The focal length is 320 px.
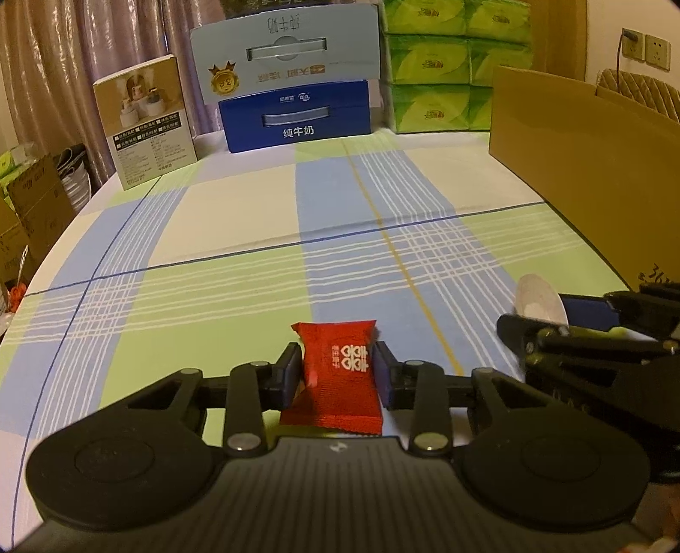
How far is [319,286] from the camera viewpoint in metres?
0.22

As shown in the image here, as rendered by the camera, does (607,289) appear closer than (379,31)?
Yes

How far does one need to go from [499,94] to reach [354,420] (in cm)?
40.0

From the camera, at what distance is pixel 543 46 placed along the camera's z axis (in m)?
0.56

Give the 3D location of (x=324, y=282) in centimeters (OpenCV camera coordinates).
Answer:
(-1.1, 0.4, 22.7)

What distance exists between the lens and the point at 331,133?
46.3cm

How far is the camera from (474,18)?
0.34 meters

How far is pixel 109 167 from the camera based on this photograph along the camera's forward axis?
1.17m

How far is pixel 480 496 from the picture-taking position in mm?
43

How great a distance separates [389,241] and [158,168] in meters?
0.39

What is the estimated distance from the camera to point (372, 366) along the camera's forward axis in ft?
0.46

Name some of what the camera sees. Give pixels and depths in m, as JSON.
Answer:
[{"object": "small printed box", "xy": [148, 127], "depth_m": 0.377}, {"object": "checked tablecloth", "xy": [238, 239], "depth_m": 0.277}, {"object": "red candy packet", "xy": [341, 385], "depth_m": 0.141}, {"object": "spoon", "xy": [538, 297], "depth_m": 0.170}]

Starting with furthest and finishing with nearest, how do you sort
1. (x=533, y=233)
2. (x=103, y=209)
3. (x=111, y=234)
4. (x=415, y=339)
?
(x=103, y=209), (x=111, y=234), (x=533, y=233), (x=415, y=339)

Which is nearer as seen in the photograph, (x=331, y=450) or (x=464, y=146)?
(x=331, y=450)

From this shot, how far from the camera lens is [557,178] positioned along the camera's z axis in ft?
0.85

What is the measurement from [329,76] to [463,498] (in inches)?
19.44

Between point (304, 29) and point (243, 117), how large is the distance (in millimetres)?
163

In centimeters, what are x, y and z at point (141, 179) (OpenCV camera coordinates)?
(-31.0, -15.0, 41.5)
